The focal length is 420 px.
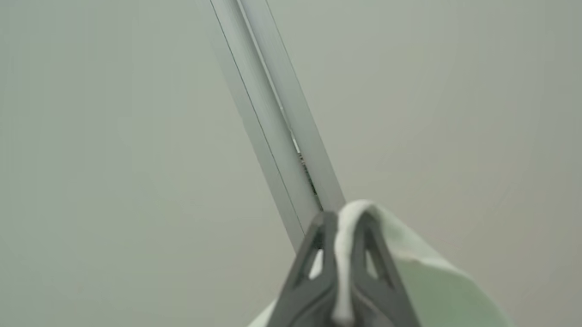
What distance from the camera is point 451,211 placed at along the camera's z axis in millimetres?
362

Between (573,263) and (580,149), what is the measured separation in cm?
9.5

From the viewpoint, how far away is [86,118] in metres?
0.585

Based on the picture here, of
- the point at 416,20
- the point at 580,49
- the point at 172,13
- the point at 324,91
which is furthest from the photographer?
the point at 172,13

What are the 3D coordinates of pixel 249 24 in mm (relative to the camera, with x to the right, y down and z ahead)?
(-42, -143, 461)

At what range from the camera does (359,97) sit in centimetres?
40.1

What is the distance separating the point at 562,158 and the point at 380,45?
185 millimetres

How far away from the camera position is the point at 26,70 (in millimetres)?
637

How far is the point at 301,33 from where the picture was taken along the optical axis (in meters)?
0.427

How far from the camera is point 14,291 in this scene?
717mm

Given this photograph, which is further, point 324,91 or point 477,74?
point 324,91

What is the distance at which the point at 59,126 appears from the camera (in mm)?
613

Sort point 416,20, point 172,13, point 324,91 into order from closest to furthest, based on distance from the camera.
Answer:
point 416,20 → point 324,91 → point 172,13

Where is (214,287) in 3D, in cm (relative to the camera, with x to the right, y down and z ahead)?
(-9.0, 14.6, 50.3)

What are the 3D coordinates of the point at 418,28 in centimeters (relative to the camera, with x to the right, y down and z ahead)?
(11.1, -11.7, 36.7)

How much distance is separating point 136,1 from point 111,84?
0.104 metres

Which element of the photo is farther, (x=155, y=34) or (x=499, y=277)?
(x=155, y=34)

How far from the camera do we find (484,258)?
35.1cm

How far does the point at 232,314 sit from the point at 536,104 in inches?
15.29

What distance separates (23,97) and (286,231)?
17.60 inches

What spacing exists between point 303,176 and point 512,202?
0.671 feet

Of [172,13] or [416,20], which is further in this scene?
[172,13]

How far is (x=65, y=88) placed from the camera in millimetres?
599
